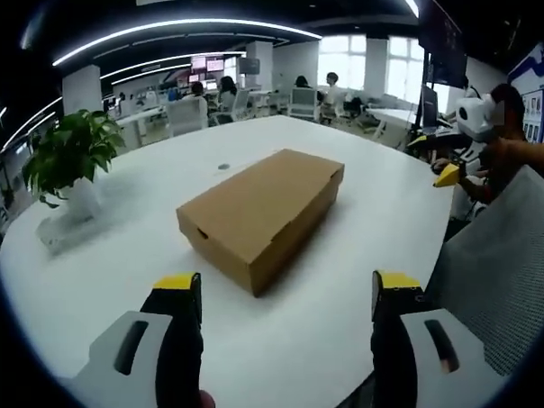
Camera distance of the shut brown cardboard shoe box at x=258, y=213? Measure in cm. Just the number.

26.0

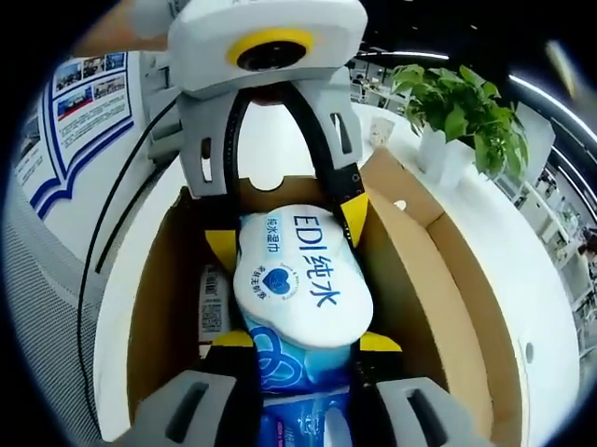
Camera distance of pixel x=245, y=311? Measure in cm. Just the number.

9.0

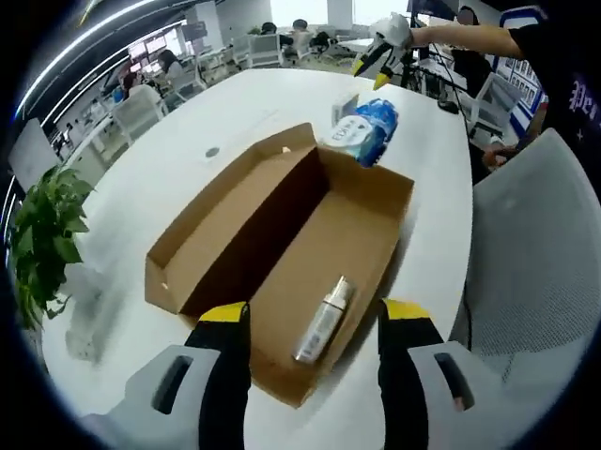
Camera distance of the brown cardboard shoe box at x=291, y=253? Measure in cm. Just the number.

28.6

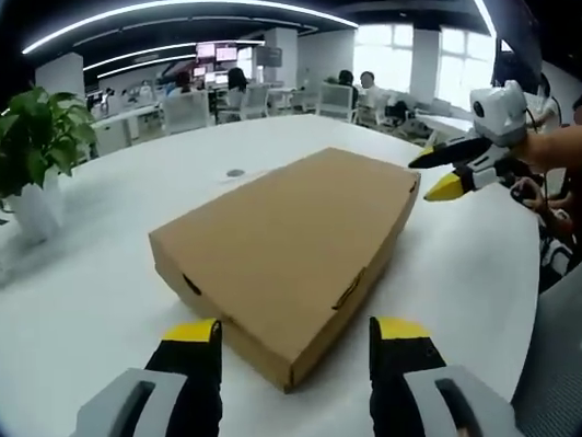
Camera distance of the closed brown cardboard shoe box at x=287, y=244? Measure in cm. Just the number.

16.8

